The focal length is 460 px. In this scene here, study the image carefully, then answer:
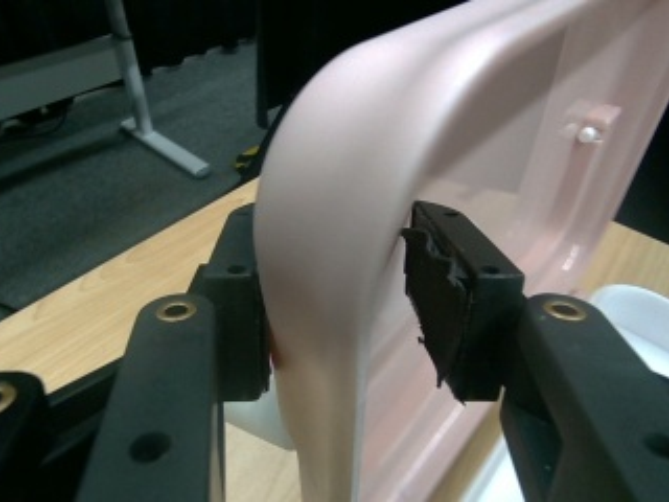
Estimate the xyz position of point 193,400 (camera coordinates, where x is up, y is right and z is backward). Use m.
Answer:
(-0.019, -0.018, -0.057)

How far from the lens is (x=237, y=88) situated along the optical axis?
2094mm

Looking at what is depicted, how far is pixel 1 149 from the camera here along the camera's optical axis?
5.366ft

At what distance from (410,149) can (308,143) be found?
1.8cm

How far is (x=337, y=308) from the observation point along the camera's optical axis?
3.07 inches

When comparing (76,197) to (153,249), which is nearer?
(153,249)

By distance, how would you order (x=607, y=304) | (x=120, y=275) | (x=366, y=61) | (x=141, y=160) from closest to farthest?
(x=366, y=61) < (x=607, y=304) < (x=120, y=275) < (x=141, y=160)

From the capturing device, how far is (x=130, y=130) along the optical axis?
1.707 meters

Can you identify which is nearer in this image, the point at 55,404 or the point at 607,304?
the point at 55,404

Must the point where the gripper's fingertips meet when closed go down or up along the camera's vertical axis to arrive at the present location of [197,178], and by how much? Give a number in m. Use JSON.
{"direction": "up", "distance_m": 0.250}

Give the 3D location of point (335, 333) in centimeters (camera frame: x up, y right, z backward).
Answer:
(-1.5, 0.0, -8.0)

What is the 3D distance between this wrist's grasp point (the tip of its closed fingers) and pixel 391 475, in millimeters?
130

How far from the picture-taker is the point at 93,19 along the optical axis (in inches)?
58.60

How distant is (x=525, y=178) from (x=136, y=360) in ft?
0.743

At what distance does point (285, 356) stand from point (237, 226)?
0.032 meters

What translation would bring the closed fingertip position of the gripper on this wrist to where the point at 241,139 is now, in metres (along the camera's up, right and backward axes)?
(0.437, -0.369, -1.669)

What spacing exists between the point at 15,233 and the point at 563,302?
1.614 m

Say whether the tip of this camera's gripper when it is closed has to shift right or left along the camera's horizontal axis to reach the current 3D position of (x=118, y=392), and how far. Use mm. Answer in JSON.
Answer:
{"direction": "left", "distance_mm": 27}

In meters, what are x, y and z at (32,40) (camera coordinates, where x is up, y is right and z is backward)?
(0.693, -0.996, -1.434)

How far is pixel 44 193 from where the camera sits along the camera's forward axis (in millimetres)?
1472

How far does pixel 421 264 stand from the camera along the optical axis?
0.101m

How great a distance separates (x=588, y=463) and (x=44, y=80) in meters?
1.722

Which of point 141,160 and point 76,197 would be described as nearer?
point 76,197

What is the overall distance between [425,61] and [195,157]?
5.358 ft

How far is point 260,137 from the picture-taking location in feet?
5.884

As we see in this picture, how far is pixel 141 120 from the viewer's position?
5.435ft

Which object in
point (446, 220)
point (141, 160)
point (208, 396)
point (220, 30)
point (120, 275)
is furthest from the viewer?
point (220, 30)
